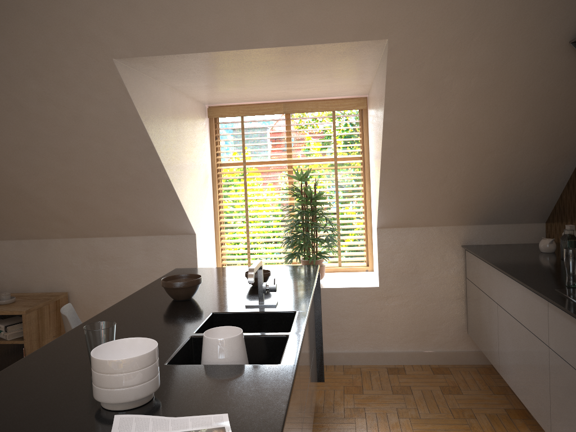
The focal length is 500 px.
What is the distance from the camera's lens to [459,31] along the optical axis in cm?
247

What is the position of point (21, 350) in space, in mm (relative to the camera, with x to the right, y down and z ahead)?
(-1933, 1128, 3618)

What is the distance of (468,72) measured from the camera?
2.66 metres

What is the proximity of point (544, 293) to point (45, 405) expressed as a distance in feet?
6.85

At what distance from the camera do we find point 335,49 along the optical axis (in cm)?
267

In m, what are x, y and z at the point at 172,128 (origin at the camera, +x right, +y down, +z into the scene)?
(-0.83, -0.48, 3.58)

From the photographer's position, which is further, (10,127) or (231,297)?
(10,127)

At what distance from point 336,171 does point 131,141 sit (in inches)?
75.5

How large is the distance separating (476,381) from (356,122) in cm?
227

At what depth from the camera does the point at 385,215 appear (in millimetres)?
3748

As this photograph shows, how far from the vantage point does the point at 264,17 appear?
2.44 meters

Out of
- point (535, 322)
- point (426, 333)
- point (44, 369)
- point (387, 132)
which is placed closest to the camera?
point (44, 369)

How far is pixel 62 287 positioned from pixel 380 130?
294 centimetres

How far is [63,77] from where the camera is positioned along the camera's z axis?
2782 mm

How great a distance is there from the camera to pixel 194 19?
2.46 m

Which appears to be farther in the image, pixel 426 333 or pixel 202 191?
pixel 202 191

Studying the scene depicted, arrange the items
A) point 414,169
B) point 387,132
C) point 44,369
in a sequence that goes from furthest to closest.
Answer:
point 414,169 > point 387,132 > point 44,369

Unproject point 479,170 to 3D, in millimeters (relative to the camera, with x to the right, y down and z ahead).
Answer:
(1270, -160, 3304)

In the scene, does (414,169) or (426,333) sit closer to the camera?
(414,169)

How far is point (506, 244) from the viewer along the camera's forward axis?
148 inches

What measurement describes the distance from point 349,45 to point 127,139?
4.97 feet

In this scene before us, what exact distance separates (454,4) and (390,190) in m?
1.45

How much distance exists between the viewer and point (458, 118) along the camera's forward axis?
9.63 ft
